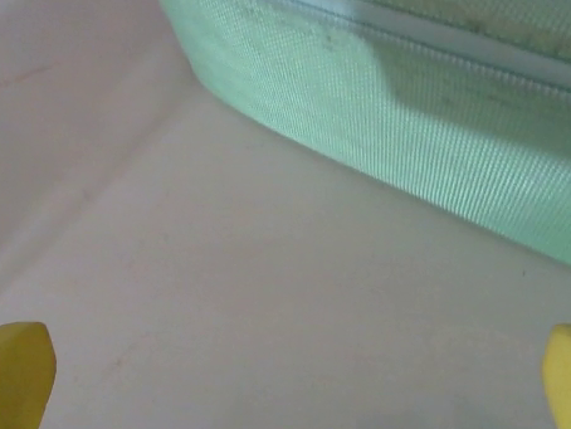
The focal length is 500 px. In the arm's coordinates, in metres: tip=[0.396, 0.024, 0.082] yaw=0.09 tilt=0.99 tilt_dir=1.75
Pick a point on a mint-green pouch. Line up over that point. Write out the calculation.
Mint-green pouch: at (419, 123)
Where the gripper would land: (326, 392)
Error right in the picture ≈ 0.032 m
Error up in the picture ≈ 0.065 m
Picture right, in the arm's axes = (cos(yaw), sin(yaw)) = (cos(0.09), sin(0.09)) = (0.996, 0.090)
Picture up, in the arm's axes = (-sin(yaw), cos(yaw)) = (-0.090, 0.996)
Move = error right * picture right + error up * picture up = 0.032 * (0.996, 0.090) + 0.065 * (-0.090, 0.996) = (0.026, 0.068) m
New position = tip + move = (0.396, 0.024) + (0.026, 0.068) = (0.422, 0.092) m
Length of the move = sqrt(0.026^2 + 0.068^2) = 0.073 m
Lined up already (within 0.02 m)? 0.073 >= 0.02, so no
